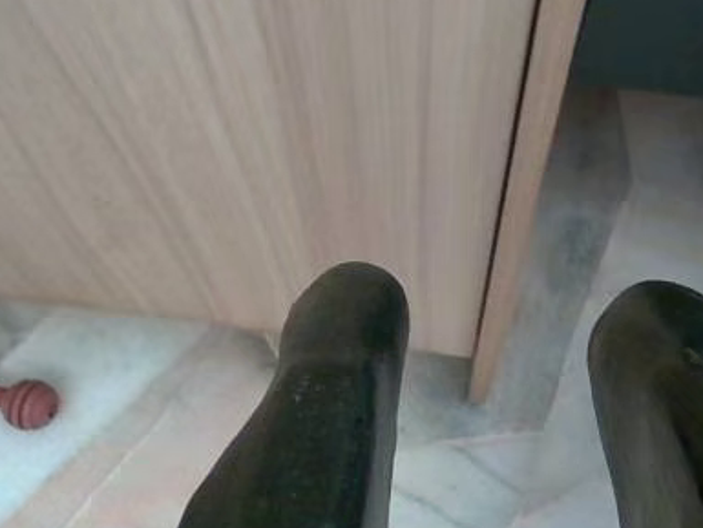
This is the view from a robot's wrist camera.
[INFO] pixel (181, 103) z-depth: 35.3 centimeters
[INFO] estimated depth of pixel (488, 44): 28.2 centimeters
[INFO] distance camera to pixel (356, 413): 6.9 centimeters
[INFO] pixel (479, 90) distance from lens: 30.4 centimeters
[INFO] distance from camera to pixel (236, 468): 6.4 centimeters
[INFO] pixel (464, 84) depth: 30.3 centimeters
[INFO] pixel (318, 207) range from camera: 40.5 centimeters
